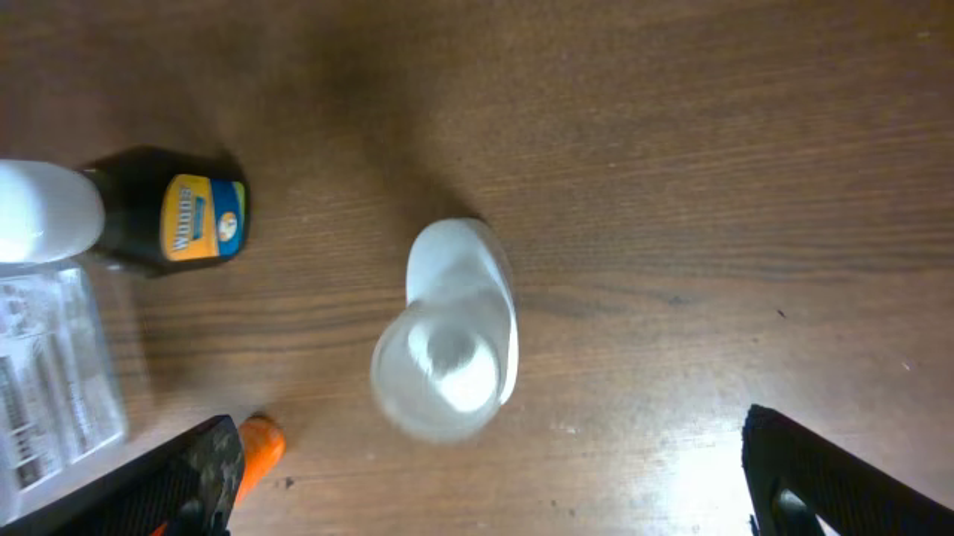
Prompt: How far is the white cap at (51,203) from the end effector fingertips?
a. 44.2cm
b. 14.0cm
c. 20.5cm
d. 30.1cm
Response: b

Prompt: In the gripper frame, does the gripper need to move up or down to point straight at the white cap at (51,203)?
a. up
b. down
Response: a

